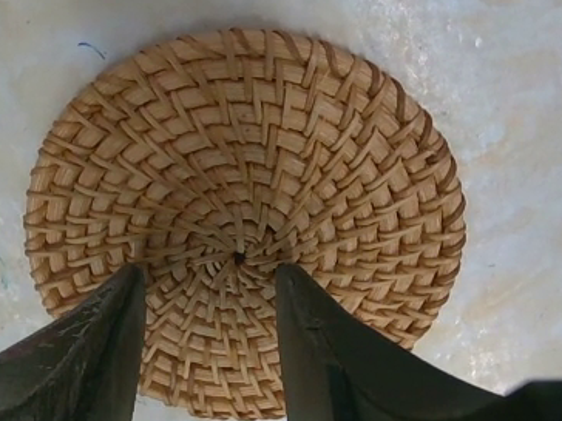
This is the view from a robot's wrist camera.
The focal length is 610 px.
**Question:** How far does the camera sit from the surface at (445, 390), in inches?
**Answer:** About 3.0 in from the camera.

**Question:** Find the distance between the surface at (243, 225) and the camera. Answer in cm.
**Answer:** The camera is 14.7 cm from the surface at (243, 225).

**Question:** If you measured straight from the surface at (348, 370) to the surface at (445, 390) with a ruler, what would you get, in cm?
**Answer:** That's roughly 1.4 cm.

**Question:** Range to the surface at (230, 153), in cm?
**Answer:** 13.9 cm or so.

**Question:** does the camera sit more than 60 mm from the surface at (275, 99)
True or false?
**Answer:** True

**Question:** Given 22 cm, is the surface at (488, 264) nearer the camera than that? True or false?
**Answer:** True

